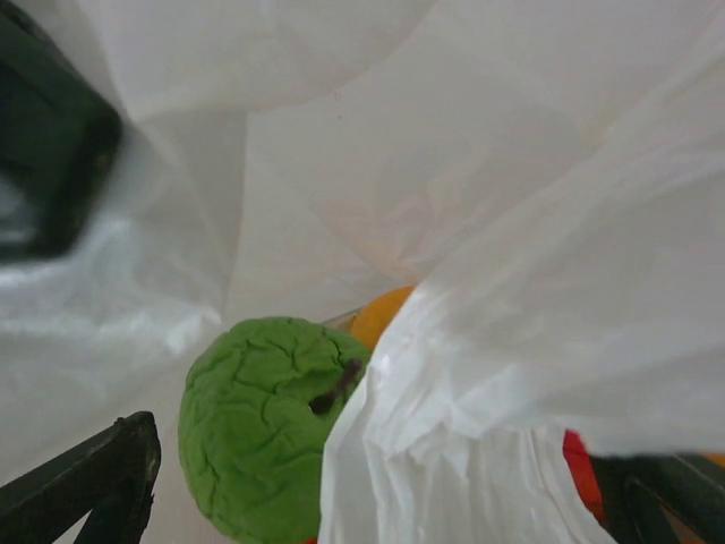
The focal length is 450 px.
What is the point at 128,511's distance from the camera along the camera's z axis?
3.30 inches

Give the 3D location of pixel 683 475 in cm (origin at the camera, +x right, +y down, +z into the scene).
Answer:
(4.8, 3.1, 6.7)

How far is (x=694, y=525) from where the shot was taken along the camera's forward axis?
65 millimetres

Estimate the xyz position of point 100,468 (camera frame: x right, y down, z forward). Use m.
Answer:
(-0.046, 0.034, 0.075)

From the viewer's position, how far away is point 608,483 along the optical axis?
0.087m

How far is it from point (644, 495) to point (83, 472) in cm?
9.6

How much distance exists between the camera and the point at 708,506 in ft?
0.204

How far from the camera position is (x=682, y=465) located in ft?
0.222

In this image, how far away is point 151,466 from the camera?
9.3 centimetres

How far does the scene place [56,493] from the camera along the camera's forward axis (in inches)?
2.58

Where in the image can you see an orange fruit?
(380,319)

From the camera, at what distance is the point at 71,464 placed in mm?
71
